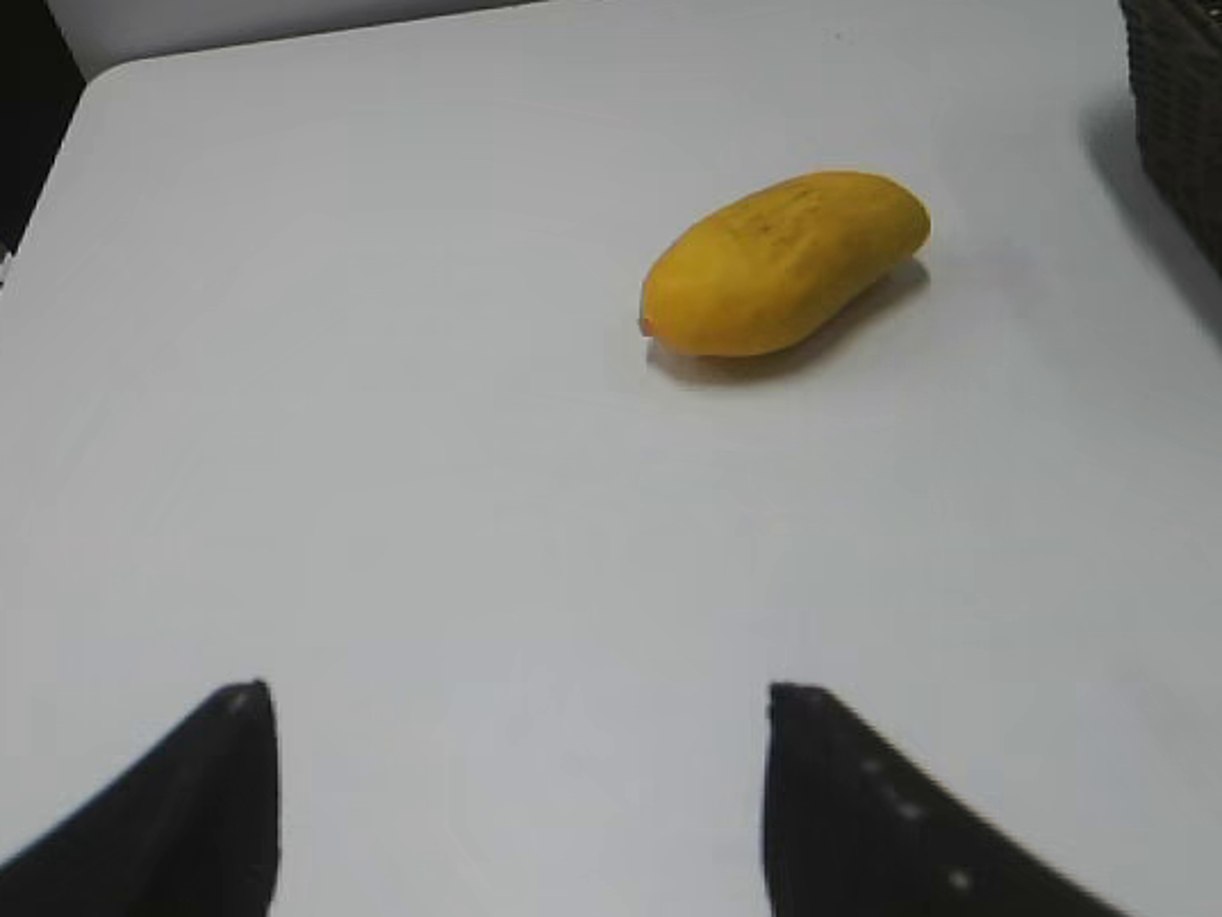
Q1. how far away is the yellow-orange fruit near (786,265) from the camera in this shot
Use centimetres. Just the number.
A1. 41.4

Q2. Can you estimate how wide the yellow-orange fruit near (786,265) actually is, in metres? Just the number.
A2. 0.060

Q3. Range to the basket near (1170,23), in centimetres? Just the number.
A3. 39.6

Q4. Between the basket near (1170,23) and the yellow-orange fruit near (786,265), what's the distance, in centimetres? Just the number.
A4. 15.4

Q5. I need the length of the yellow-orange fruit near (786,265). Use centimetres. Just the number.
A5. 11.5

